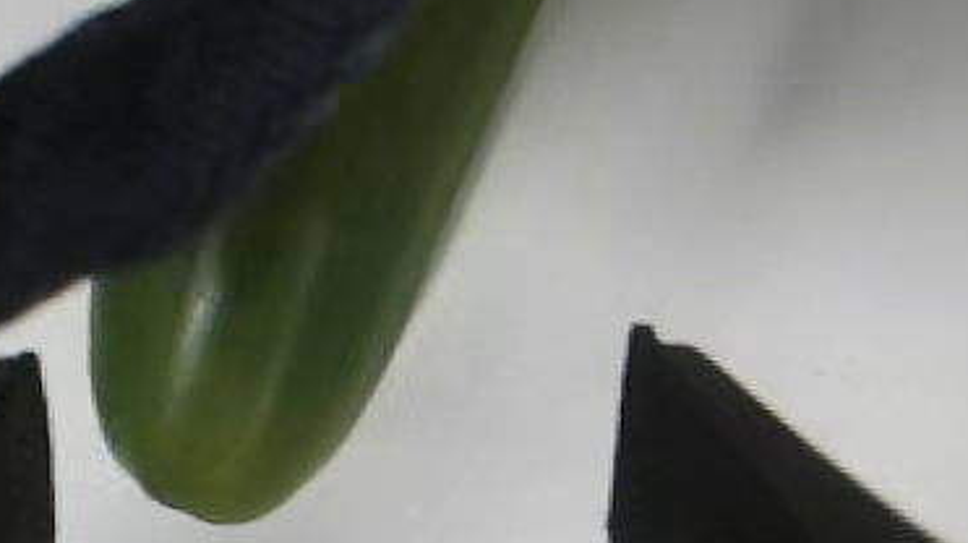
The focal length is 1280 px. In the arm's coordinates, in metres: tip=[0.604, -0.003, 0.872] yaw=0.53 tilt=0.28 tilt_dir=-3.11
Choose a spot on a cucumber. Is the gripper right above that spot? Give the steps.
Cucumber: at (243, 351)
Going straight down, the gripper lands at: (412, 265)
Gap right in the image: about -0.019 m
Gap up in the image: about -0.009 m
Image right, in the arm's axes = (cos(yaw), sin(yaw)) = (cos(0.53), sin(0.53)) = (0.863, 0.506)
Image up, in the arm's axes = (-sin(yaw), cos(yaw)) = (-0.506, 0.863)
Move = gap right * image right + gap up * image up = -0.019 * (0.863, 0.506) + (-0.009) * (-0.506, 0.863) = (-0.012, -0.017) m
New position = tip + move = (0.604, -0.003) + (-0.012, -0.017) = (0.592, -0.020) m
Length of the move = sqrt((-0.012)^2 + (-0.017)^2) = 0.021 m
Lined up (within 0.02 m)? 0.021 >= 0.02, so no
